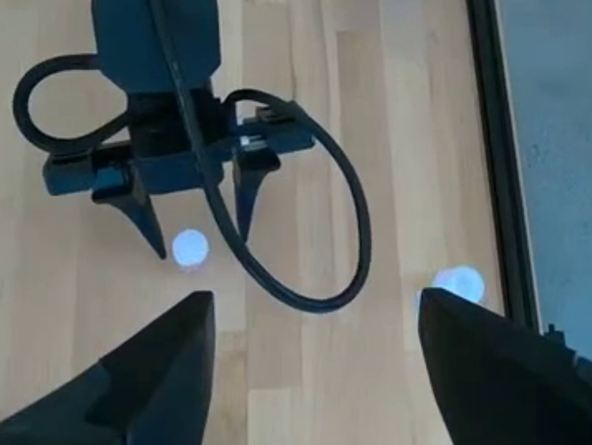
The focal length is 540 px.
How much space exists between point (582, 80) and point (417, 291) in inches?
55.32

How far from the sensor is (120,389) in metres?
0.07

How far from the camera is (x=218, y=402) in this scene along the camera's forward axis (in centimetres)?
43.5

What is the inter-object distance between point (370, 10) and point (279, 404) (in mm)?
397

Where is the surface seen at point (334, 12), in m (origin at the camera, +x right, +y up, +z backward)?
(0.038, 0.213, -0.548)

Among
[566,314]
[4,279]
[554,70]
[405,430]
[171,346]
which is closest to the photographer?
[171,346]

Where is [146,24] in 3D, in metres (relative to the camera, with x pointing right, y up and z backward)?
(-0.070, 0.093, -0.248)

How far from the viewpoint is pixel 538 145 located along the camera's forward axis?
4.948 feet

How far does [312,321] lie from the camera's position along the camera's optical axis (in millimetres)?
468

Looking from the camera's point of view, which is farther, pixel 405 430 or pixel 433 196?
pixel 433 196

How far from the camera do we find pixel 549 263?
1431 millimetres

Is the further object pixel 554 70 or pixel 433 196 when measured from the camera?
pixel 554 70

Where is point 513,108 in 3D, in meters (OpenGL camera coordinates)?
(0.217, 0.114, -0.548)

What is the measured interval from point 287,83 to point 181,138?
243mm

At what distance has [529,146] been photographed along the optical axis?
58.99 inches

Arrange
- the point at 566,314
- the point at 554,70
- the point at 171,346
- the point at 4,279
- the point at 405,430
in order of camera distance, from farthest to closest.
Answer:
the point at 554,70 → the point at 566,314 → the point at 405,430 → the point at 4,279 → the point at 171,346

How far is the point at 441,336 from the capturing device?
0.10 metres

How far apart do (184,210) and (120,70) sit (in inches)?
8.79

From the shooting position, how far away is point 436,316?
9.9 cm

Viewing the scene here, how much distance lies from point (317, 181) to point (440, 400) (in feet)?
1.34

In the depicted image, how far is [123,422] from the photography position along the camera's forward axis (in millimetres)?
58

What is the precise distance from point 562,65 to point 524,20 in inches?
6.76
